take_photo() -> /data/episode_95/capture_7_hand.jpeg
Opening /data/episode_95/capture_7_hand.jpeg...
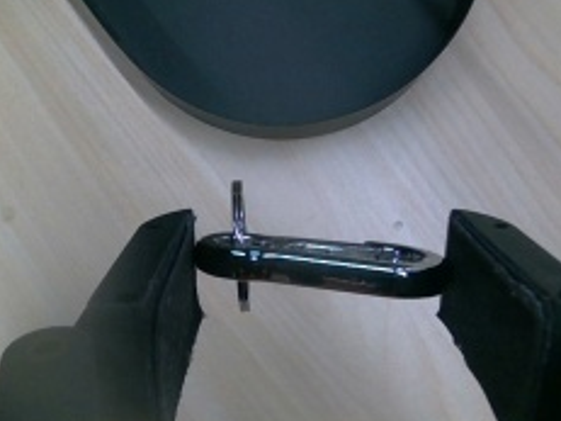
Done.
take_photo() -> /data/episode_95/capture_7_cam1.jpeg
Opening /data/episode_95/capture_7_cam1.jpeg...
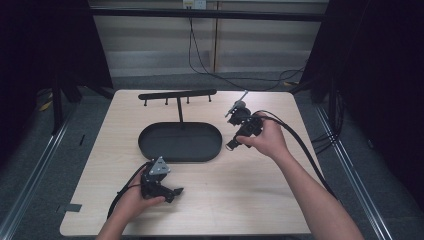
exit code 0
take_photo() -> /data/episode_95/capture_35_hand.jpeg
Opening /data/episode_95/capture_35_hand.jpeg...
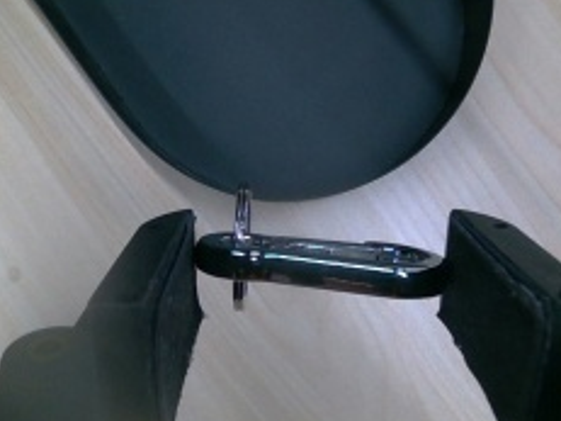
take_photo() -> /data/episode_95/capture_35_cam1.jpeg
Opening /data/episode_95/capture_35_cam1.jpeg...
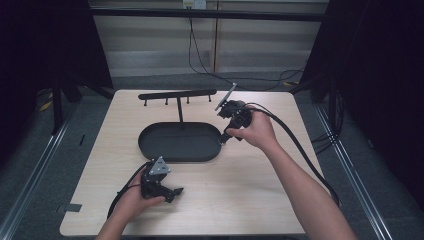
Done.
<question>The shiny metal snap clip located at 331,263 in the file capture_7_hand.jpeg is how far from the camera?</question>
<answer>Roughly 0.095 metres.</answer>
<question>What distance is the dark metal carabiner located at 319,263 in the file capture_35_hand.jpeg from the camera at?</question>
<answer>Roughly 0.094 metres.</answer>
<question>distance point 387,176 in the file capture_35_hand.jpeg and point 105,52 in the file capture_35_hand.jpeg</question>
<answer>Roughly 0.131 metres.</answer>
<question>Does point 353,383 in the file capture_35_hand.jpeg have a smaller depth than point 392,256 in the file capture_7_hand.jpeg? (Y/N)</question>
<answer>N.</answer>
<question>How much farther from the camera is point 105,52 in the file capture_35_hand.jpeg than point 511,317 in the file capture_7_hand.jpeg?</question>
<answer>0.148 metres.</answer>
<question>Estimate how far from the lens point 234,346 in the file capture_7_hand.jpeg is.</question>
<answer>Roughly 0.216 metres.</answer>
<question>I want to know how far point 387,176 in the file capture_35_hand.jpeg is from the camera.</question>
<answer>Roughly 0.225 metres.</answer>
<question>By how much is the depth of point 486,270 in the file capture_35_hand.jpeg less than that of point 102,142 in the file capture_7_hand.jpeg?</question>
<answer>0.137 metres.</answer>
